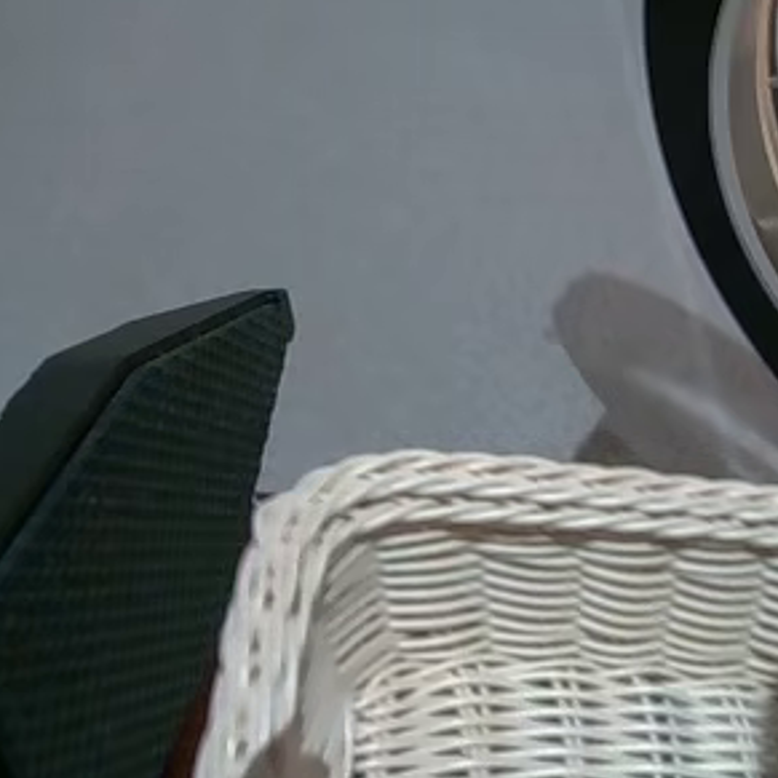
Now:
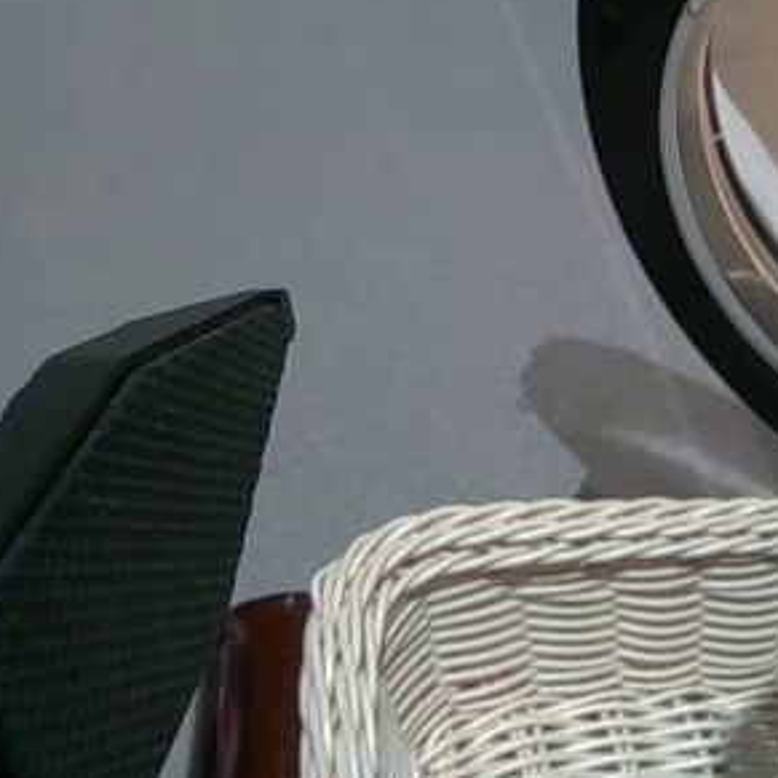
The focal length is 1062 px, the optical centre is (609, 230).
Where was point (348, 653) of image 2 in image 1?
[281, 595]
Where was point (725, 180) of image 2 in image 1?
[775, 125]
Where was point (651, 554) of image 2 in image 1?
[623, 528]
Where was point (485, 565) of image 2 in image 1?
[445, 516]
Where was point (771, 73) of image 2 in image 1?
out of view
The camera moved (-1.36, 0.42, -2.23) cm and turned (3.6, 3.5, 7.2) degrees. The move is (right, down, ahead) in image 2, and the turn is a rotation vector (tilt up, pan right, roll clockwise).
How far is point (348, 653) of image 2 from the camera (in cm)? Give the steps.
Match in image 1: (281, 595)
Lens distortion: small
Without the rotation = (281, 595) rotated by (-3.6, -3.5, -7.2) degrees = (255, 724)
Shift in x = 255 - 348 = -93 px
Pixels from centre = 255 - 609 = -354 px
Depth = (focal length * move right - pixels from centre * move ahead) / shift = (1062 * (-1.36) - (-354) * (-2.23)) / (-93) = (-1444.32 - 789.42) / (-93) = -2233.74 / (-93) = 24.0 cm
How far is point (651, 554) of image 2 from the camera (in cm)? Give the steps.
Match in image 1: (623, 528)
Lens distortion: small
Without the rotation = (623, 528) rotated by (-3.6, -3.5, -7.2) degrees = (600, 601)
Shift in x = 600 - 651 = -51 px
Pixels from centre = 600 - 609 = -9 px
Depth = (focal length * move right - pixels from centre * move ahead) / shift = (1062 * (-1.36) - (-9) * (-2.23)) / (-51) = (-1444.32 - 20.07) / (-51) = -1464.39 / (-51) = 28.7 cm
